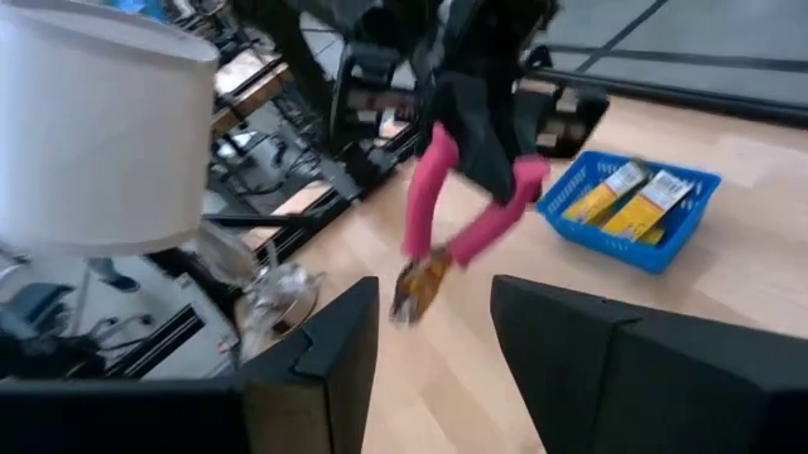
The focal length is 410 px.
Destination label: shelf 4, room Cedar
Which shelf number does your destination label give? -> The label gives shelf 4.
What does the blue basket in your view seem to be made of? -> The blue basket seems to be made of plastic.
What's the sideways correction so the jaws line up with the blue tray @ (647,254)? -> Right by 9.3 inches.
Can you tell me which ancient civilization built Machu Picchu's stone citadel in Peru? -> The Inca built Machu Picchu.
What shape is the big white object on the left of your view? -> It is roughly cylindrical.
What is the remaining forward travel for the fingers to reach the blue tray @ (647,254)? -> 11.1 inches.
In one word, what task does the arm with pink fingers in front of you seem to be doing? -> Picking
